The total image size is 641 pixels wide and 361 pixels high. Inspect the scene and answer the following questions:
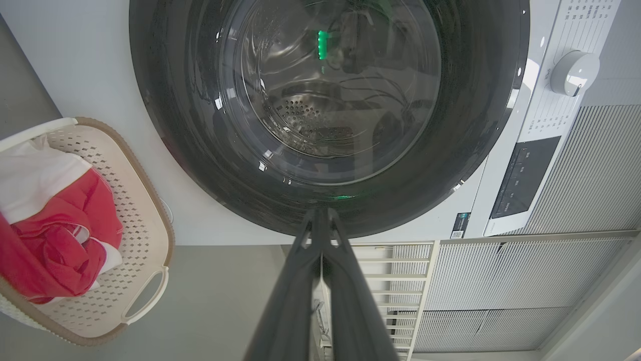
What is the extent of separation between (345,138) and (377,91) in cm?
9.2

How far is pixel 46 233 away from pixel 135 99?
238 mm

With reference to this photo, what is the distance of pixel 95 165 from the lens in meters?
0.405

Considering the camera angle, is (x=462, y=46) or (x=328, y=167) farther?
(x=328, y=167)

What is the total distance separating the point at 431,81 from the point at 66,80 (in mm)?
594

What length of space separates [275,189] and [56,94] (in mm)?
413

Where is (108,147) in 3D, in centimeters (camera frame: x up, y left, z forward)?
(7.2, 34.8, 39.2)

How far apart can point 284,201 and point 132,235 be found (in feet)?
1.001

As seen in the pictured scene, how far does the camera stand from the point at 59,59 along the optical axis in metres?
0.375

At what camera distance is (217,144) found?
0.412m

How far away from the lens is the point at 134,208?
452 mm

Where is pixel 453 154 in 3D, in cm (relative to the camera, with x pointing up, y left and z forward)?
(5.9, -21.0, 38.3)

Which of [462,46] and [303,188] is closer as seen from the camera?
[462,46]

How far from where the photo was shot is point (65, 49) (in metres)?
0.367

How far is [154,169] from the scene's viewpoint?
0.445 meters

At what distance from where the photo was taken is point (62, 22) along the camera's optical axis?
0.351m

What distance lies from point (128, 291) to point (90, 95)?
1.157 ft

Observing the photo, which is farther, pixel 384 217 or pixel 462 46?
pixel 384 217

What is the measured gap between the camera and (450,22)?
0.315 meters

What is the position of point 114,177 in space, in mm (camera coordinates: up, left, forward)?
(25, 361, 420)

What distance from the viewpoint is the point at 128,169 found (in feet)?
1.373
